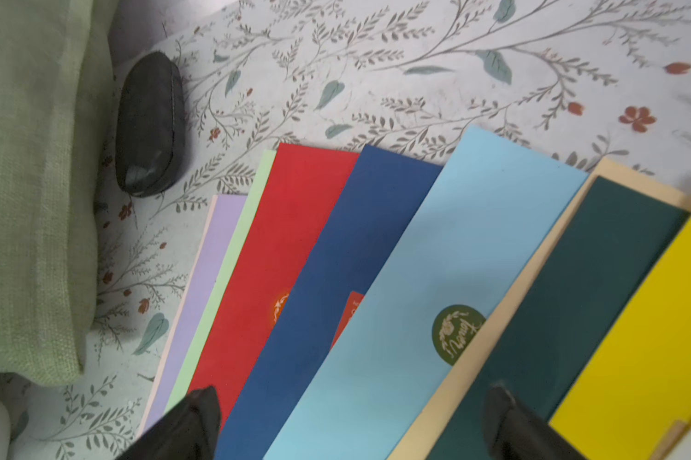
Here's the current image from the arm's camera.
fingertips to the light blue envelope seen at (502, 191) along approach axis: 0.116 m.
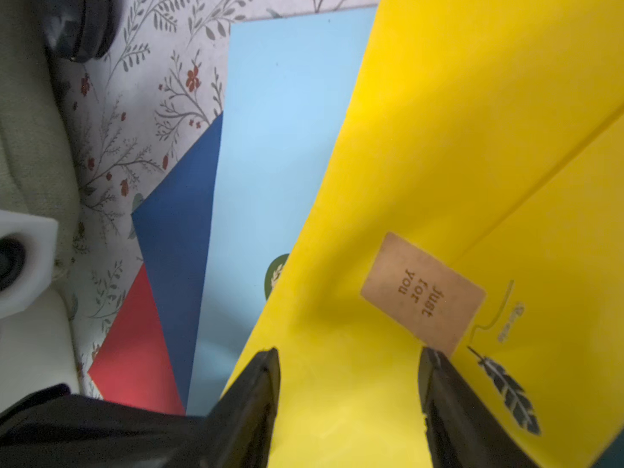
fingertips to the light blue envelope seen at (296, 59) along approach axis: 0.080 m.
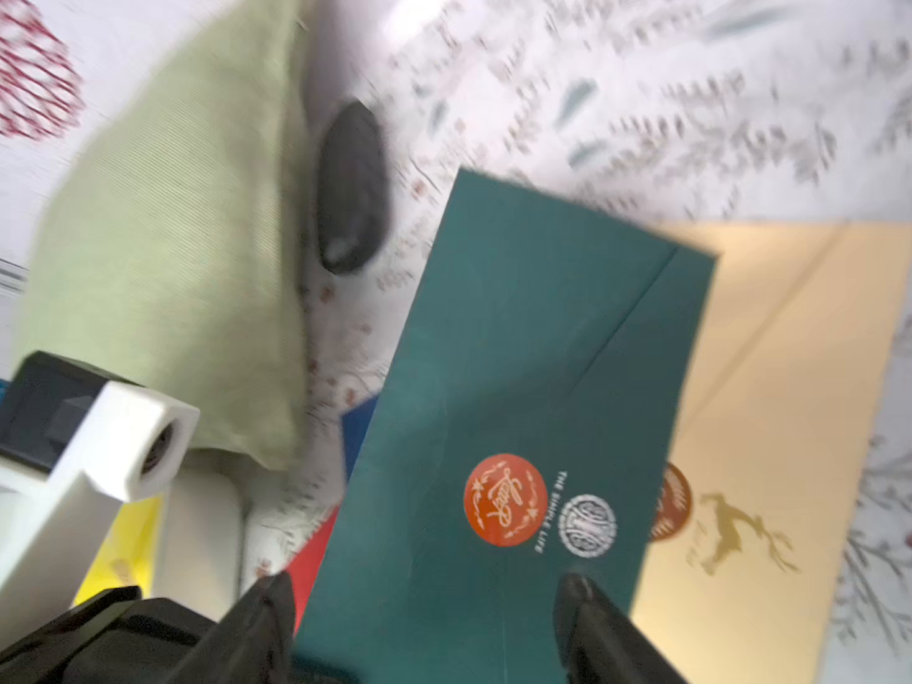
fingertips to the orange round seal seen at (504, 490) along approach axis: 0.045 m.
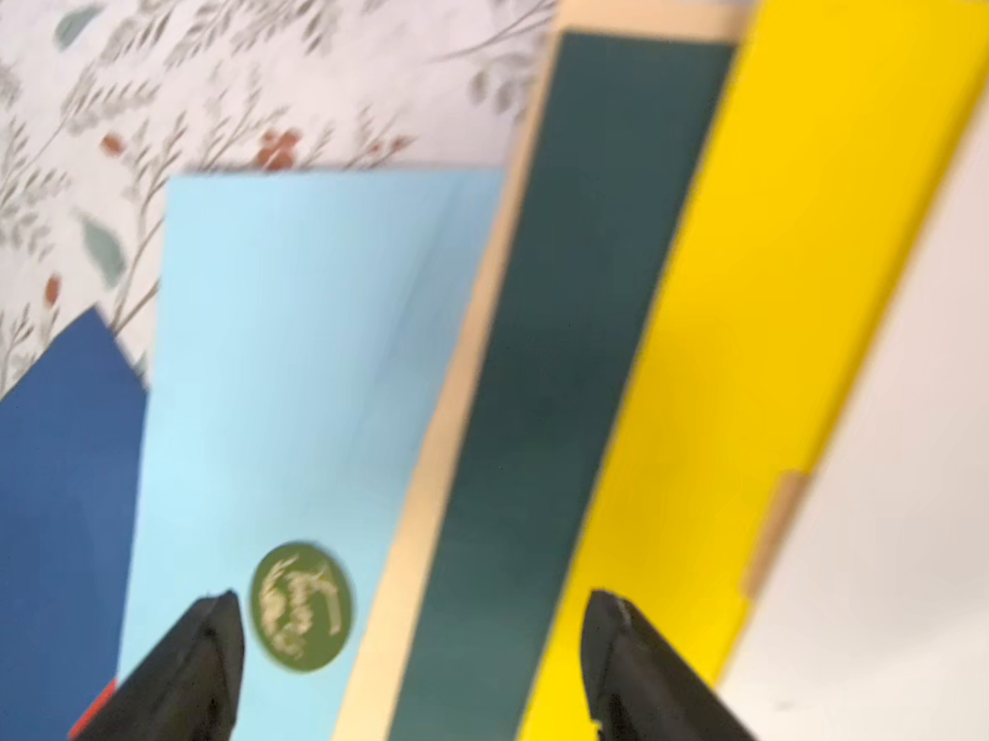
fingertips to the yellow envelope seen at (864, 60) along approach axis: 0.072 m.
